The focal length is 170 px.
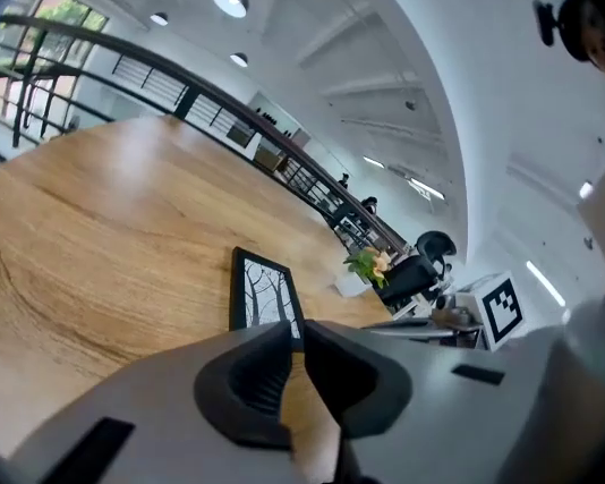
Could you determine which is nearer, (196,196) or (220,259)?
(220,259)

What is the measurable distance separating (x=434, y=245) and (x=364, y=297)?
0.535 m

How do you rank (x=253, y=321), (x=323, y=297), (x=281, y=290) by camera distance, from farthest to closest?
1. (x=323, y=297)
2. (x=281, y=290)
3. (x=253, y=321)

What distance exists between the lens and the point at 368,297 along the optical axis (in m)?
0.562

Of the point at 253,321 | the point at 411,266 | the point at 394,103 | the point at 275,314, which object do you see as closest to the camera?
the point at 253,321

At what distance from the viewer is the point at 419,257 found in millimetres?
672

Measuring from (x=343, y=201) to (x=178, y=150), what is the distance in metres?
1.122

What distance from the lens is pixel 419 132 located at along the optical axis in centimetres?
300.8

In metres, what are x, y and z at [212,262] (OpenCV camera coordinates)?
(-0.123, 0.028, 0.215)

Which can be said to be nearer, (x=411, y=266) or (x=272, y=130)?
(x=411, y=266)

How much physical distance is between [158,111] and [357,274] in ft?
3.743

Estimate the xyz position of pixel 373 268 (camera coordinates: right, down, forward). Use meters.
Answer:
(0.166, 0.061, 0.384)

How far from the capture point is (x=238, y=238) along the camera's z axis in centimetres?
29.8

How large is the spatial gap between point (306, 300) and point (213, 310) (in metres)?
0.177

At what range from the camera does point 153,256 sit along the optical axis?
154 mm

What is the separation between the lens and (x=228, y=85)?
378.2 centimetres

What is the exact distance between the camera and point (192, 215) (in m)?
0.248

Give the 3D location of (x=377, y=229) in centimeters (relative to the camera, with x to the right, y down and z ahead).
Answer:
(72.8, -11.9, 157.9)

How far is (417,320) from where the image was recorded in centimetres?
19.4

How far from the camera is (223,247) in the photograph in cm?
25.3

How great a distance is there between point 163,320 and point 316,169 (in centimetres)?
108.1

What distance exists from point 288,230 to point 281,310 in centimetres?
29.9

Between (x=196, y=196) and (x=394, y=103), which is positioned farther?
(x=394, y=103)
